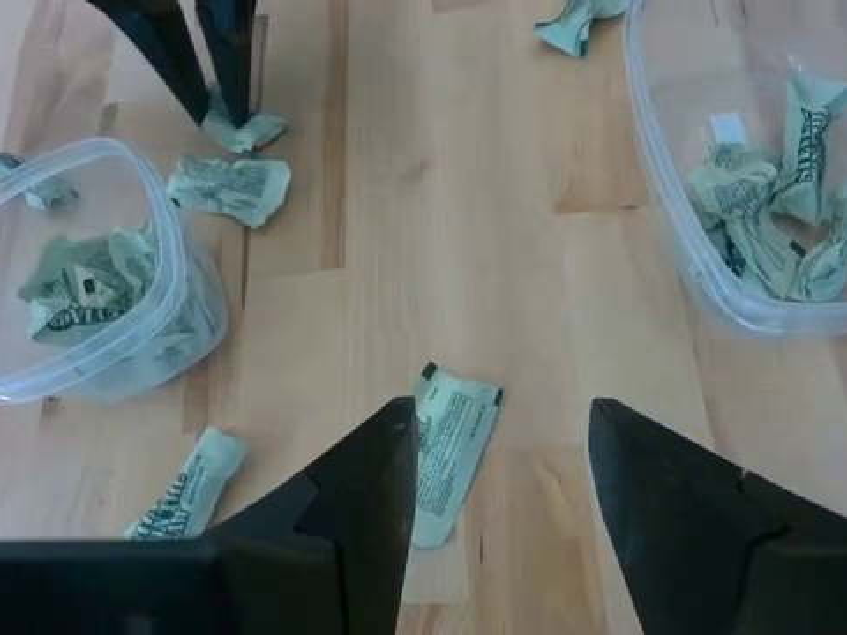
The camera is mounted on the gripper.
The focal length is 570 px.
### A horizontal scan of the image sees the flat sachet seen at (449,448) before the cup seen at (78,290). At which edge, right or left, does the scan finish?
Left

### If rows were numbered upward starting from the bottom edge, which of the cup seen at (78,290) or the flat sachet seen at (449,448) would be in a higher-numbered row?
The cup

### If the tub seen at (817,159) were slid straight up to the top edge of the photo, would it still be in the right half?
Yes

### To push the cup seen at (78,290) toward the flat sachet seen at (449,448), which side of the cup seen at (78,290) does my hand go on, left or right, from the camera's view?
Left

